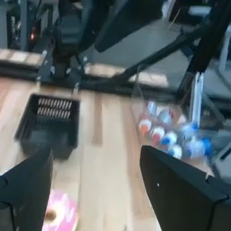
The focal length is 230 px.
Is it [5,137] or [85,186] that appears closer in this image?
[85,186]

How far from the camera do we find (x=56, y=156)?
1.400 ft

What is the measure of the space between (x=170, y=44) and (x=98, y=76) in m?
0.22

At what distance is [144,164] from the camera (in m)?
0.11

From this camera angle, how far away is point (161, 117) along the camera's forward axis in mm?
606

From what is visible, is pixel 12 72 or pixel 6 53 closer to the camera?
pixel 12 72

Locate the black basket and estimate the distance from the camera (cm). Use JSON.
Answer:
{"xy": [49, 120], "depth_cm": 51.9}

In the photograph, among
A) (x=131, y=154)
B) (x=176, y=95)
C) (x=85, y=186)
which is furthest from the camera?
(x=176, y=95)

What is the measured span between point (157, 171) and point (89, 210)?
31.5 centimetres

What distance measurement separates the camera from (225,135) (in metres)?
0.52

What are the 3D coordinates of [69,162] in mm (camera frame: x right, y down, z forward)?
(-91, 92, 439)

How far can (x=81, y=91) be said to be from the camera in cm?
65.4

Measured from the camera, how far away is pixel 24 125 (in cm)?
43.1

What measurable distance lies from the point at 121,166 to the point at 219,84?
2.96m

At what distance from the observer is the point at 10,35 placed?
2.35m

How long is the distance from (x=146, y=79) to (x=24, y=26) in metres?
1.49

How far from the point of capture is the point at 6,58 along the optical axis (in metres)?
0.70

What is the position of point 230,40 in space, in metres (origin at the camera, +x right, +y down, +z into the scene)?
(1.017, -0.673, 2.218)
